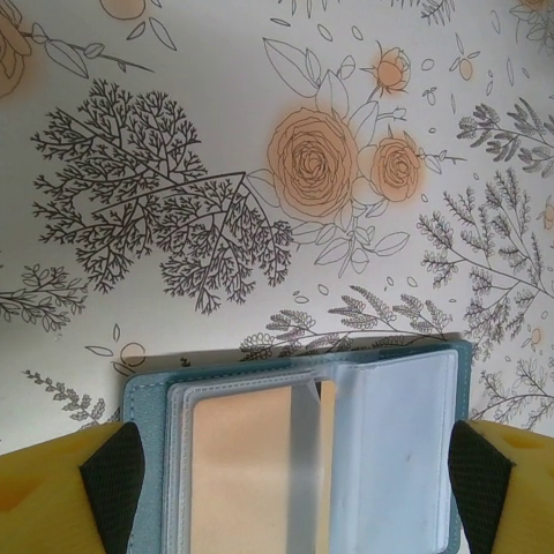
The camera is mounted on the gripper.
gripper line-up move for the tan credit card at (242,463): Left by 0.02 m, down by 0.05 m
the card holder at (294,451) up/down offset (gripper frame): Down by 0.05 m
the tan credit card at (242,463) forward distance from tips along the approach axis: 0.04 m
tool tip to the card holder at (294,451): 0.07 m
